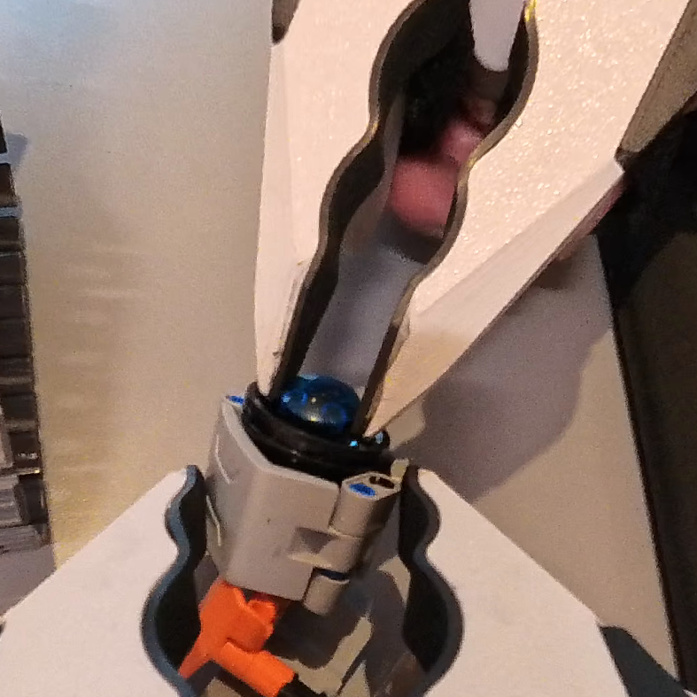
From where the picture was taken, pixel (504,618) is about 8.8 cm away.
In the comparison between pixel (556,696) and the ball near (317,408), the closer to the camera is pixel (556,696).
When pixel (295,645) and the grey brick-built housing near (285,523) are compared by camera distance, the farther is pixel (295,645).
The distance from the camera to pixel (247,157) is 25.8 cm.
